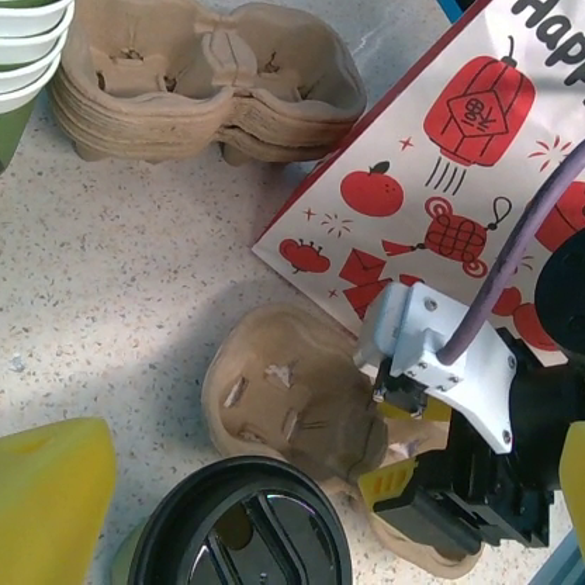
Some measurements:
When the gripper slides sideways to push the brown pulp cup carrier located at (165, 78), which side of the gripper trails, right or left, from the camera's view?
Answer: Right.
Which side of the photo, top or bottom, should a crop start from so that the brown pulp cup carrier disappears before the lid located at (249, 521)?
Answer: Top.
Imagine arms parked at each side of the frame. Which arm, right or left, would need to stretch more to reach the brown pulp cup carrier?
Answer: Right.
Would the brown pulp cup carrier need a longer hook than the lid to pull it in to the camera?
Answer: Yes.
